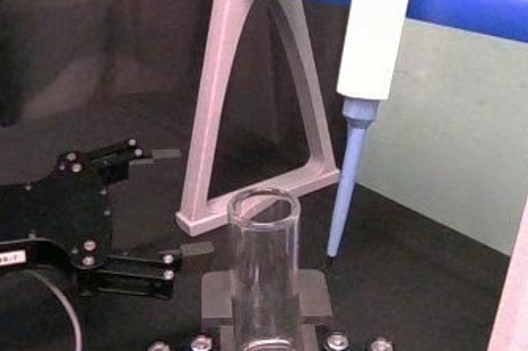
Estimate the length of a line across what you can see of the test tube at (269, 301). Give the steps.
Physical span: about 1.5 cm
Endpoints: (232, 303), (298, 301)
Span in the image = sqrt((298 - 232)^2 + (303 - 301)^2) = 66 px
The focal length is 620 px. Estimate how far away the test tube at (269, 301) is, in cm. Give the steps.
Depth = focal length * physical span / span in the image = 620 * 1.5 / 66 = 14.1 cm
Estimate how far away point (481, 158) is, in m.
0.819
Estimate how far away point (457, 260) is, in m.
0.476
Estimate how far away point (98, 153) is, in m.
0.390
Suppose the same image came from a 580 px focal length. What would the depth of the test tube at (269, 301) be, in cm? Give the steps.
Depth = focal length * physical span / span in the image = 580 * 1.5 / 66 = 13.2 cm
